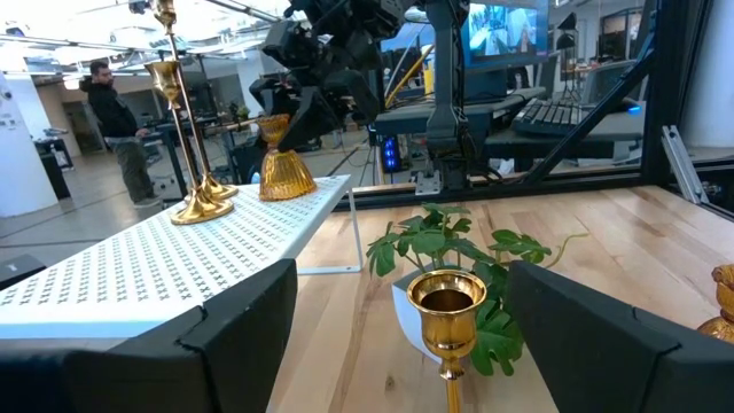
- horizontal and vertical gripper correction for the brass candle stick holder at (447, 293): right 2.4cm; down 3.4cm
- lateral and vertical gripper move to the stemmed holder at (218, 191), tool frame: left 20.0cm; down 7.9cm
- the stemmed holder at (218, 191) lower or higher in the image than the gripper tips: higher
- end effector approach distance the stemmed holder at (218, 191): 34.4cm
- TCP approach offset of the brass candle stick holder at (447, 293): 4.4cm
